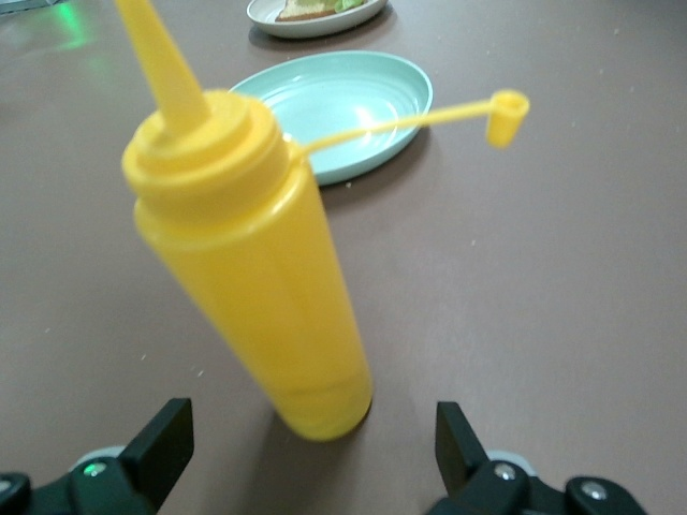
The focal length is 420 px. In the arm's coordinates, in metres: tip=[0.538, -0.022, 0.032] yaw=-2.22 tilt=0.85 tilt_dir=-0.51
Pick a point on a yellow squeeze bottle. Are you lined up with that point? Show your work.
Yellow squeeze bottle: pixel (230, 211)
Going straight down, the gripper lands at: (318, 410)
Error right in the image: about 0.003 m
Error up in the image: about 0.003 m
Image right, in the arm's axes = (cos(yaw), sin(yaw)) = (cos(-2.22), sin(-2.22)) = (-0.605, -0.797)
Image up, in the arm's axes = (-sin(yaw), cos(yaw)) = (0.797, -0.605)
Move = error right * image right + error up * image up = 0.003 * (-0.605, -0.797) + 0.003 * (0.797, -0.605) = (0.001, -0.004) m
Goal = tip + move = (0.538, -0.022) + (0.001, -0.004) = (0.539, -0.026) m
Length of the move = sqrt(0.001^2 + (-0.004)^2) = 0.004 m
Lined up (within 0.02 m)? 0.004 < 0.02, so yes
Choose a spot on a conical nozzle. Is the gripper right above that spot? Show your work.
Conical nozzle: pixel (173, 83)
Going straight down, the gripper lands at: (318, 410)
Error right in the image: about -0.004 m
Error up in the image: about 0.020 m
Image right, in the arm's axes = (cos(yaw), sin(yaw)) = (cos(-2.22), sin(-2.22)) = (-0.605, -0.797)
Image up, in the arm's axes = (-sin(yaw), cos(yaw)) = (0.797, -0.605)
Move = error right * image right + error up * image up = -0.004 * (-0.605, -0.797) + 0.020 * (0.797, -0.605) = (0.018, -0.009) m
Goal = tip + move = (0.538, -0.022) + (0.018, -0.009) = (0.556, -0.031) m
Length of the move = sqrt(0.018^2 + (-0.009)^2) = 0.02012 m
Lined up (within 0.02 m)? 0.02012 >= 0.02, so no
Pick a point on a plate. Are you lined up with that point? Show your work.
Plate: pixel (320, 96)
Going straight down, the gripper lands at: (318, 410)
Error right in the image: about -0.014 m
Error up in the image: about 0.320 m
Image right, in the arm's axes = (cos(yaw), sin(yaw)) = (cos(-2.22), sin(-2.22)) = (-0.605, -0.797)
Image up, in the arm's axes = (-sin(yaw), cos(yaw)) = (0.797, -0.605)
Move = error right * image right + error up * image up = -0.014 * (-0.605, -0.797) + 0.320 * (0.797, -0.605) = (0.264, -0.182) m
Goal = tip + move = (0.538, -0.022) + (0.264, -0.182) = (0.802, -0.204) m
Length of the move = sqrt(0.264^2 + (-0.182)^2) = 0.321 m
Lined up (within 0.02 m)? 0.321 >= 0.02, so no
